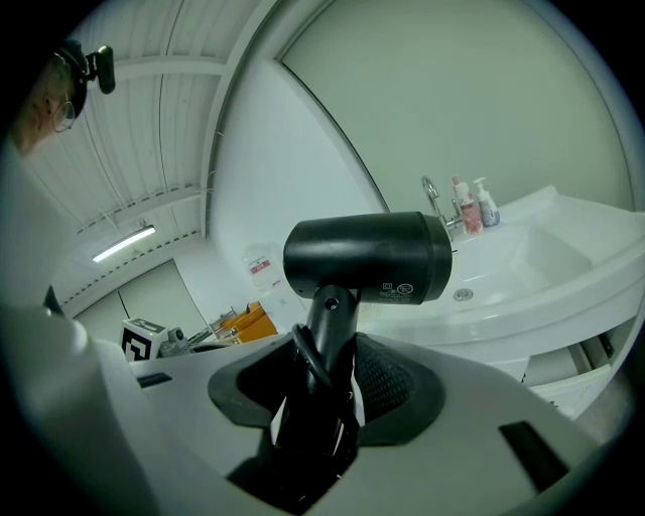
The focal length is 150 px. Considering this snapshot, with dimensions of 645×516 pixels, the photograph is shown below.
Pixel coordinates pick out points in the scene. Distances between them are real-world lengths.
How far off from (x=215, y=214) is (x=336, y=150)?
2.912 meters

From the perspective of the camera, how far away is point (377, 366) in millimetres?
71

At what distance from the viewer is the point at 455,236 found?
46.0 centimetres

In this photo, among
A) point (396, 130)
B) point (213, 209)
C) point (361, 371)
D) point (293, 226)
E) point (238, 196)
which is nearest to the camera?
point (361, 371)

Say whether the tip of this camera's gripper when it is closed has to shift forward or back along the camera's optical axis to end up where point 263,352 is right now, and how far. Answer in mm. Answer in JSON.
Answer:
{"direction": "back", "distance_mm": 36}

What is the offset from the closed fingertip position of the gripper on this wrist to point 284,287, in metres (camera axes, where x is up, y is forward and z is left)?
(-0.248, 1.349, 0.371)

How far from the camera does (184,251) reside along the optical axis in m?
3.246

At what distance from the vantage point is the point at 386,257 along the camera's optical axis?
9.6 cm

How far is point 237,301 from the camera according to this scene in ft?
12.201

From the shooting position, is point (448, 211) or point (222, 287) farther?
point (222, 287)

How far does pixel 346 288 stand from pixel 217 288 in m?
4.507

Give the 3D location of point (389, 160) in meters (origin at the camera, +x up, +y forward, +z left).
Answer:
(0.490, 0.660, -0.337)

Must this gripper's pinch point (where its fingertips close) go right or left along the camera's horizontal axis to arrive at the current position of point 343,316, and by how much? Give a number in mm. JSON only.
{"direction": "right", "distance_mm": 20}

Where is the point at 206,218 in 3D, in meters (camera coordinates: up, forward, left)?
(0.912, 2.979, 2.728)

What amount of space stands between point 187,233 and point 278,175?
4.002m

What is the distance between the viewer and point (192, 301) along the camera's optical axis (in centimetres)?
321.0

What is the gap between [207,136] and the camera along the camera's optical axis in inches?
47.33

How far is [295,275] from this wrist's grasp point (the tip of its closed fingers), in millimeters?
42

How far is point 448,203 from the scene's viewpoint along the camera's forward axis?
1.846ft

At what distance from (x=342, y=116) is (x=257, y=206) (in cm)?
105.6

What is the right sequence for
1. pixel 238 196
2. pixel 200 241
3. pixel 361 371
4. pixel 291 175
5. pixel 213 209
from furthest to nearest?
1. pixel 200 241
2. pixel 213 209
3. pixel 238 196
4. pixel 291 175
5. pixel 361 371

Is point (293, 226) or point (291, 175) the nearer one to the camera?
point (291, 175)

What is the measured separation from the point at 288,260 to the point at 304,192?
90.7cm

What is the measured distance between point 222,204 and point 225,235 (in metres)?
0.684

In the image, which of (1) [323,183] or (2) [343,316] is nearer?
(2) [343,316]

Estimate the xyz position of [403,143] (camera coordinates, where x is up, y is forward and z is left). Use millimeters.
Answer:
(547, 580, -387)

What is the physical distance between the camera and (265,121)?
0.867 metres
